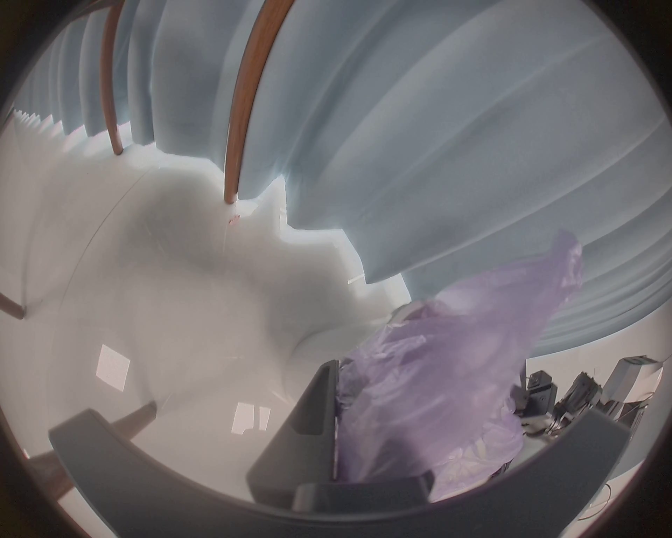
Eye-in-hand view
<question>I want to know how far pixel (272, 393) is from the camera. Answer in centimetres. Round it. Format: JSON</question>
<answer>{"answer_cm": 27}</answer>
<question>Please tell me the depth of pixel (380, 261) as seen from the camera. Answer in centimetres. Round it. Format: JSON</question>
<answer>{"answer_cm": 39}</answer>
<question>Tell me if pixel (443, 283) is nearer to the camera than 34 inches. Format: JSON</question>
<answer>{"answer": true}</answer>
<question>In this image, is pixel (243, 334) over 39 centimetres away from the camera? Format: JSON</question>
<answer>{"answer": false}</answer>
